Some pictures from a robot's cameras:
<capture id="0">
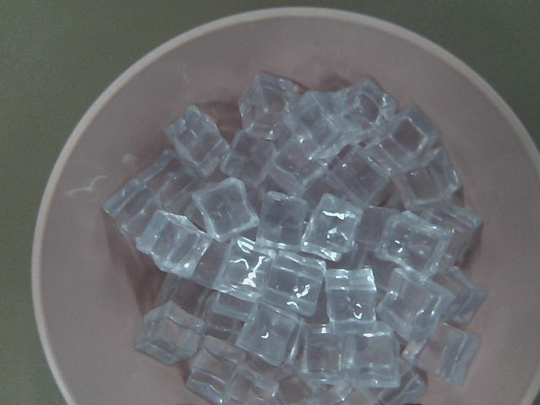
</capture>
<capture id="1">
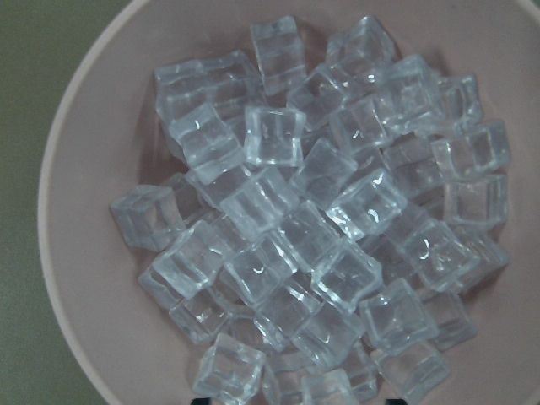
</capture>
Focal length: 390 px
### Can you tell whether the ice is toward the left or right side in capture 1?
left

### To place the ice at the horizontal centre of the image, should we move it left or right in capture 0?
left

